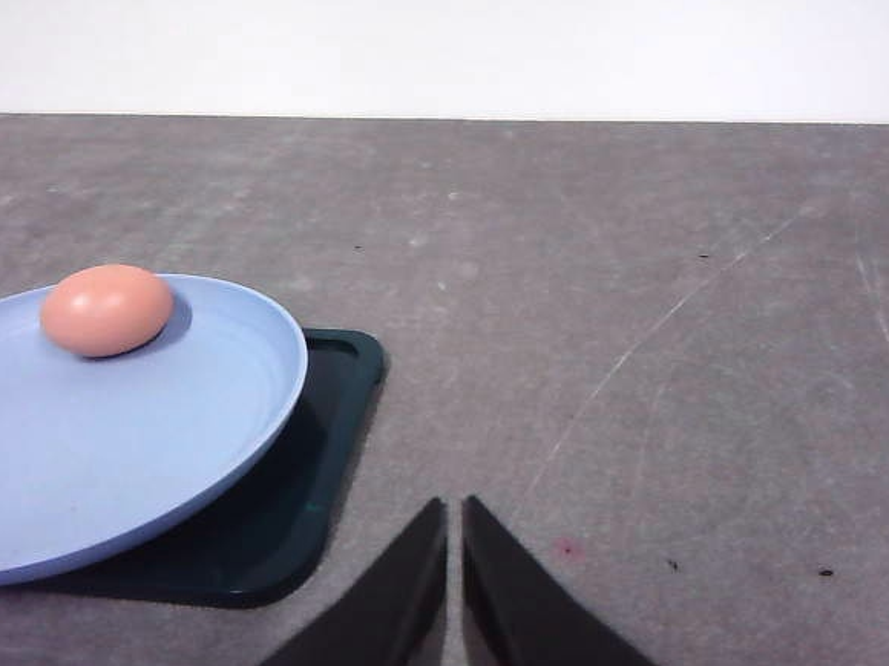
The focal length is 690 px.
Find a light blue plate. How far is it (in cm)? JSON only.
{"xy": [82, 457], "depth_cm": 29.1}
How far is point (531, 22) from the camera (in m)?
0.640
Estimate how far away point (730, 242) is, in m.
0.461
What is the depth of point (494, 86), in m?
0.675
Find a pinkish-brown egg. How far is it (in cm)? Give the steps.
Pixel: (103, 311)
Edge pixels: (106, 265), (106, 355)
Size in pixels = 355 - 265 = 90 px
True size ≈ 4.5 cm
Distance from the camera = focal length · true size / size in pixels = 690 · 4.5 / 90 = 34.5 cm
